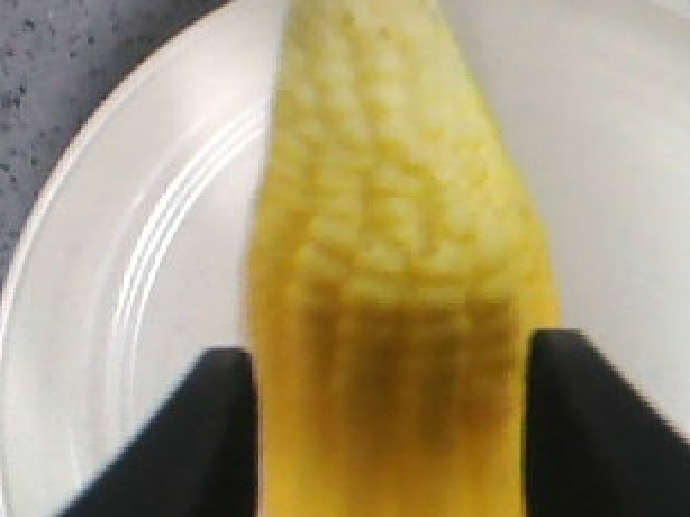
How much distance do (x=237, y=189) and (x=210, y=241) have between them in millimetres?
14

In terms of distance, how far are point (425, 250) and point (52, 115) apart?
0.496 feet

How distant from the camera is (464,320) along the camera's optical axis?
134 millimetres

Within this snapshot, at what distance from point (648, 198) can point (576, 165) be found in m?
0.015

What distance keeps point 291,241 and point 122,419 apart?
13.3 cm

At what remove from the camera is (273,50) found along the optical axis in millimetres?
228

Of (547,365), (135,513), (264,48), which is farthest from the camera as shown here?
(264,48)

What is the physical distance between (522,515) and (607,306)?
9.1 centimetres

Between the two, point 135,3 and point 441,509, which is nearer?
point 441,509

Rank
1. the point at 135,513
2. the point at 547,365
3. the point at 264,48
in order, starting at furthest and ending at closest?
the point at 264,48, the point at 547,365, the point at 135,513

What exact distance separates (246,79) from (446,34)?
9.7 centimetres

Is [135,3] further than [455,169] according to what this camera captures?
Yes

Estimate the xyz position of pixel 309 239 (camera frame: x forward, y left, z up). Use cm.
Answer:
(13.3, 0.4, 0.2)

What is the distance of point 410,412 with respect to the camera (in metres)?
0.133

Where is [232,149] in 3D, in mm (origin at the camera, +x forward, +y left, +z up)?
(240, 24, 24)

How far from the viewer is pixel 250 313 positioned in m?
0.141

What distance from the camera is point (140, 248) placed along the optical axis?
250 millimetres

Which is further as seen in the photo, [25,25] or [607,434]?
[25,25]

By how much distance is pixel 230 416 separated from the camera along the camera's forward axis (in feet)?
0.380

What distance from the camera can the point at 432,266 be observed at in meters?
0.134

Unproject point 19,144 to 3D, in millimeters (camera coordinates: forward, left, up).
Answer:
(264, 77, 27)

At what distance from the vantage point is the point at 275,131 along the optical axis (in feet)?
0.452

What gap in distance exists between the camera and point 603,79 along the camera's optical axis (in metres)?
0.204
